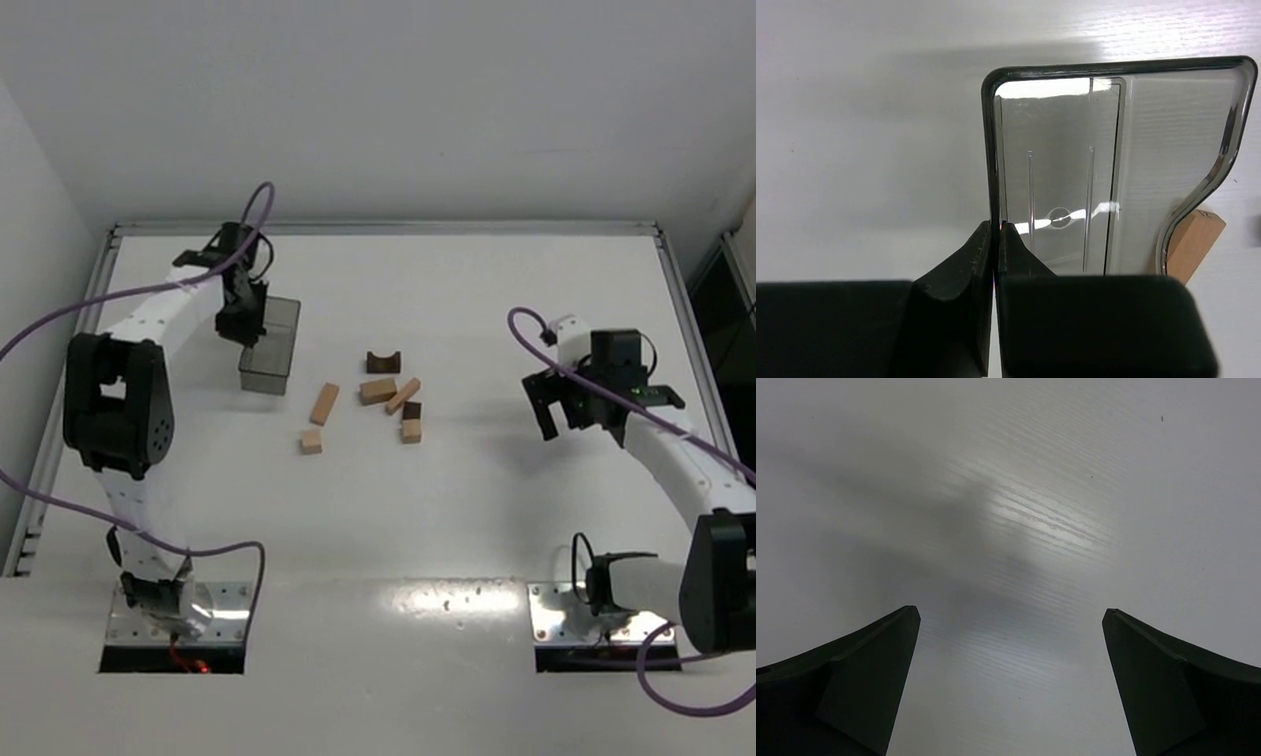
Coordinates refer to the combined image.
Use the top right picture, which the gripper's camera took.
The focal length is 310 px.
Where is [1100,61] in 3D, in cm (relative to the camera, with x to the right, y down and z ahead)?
(5.2, -7.5, 18.0)

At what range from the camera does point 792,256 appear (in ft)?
0.853

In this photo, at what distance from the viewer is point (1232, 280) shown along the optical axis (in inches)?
9.77

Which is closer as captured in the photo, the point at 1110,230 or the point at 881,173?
the point at 1110,230

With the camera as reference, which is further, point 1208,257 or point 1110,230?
point 1208,257

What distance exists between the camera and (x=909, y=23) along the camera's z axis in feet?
0.577

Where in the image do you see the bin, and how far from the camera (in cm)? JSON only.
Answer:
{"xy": [1061, 157], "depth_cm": 14.7}

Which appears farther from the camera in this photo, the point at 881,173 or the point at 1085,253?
the point at 881,173

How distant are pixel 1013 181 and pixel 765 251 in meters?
0.243

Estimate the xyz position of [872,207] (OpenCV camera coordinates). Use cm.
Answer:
(-10.5, 1.4, 23.3)

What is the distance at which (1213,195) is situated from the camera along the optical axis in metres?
0.215

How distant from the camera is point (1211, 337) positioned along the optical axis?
0.914ft

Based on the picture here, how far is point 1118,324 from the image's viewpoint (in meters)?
0.031

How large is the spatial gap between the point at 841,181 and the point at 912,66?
102 millimetres

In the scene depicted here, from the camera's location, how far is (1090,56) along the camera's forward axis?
0.179 m

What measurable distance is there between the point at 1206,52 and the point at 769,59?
0.261 metres

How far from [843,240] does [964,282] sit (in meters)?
0.215

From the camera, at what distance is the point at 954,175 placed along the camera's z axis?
21.8 centimetres
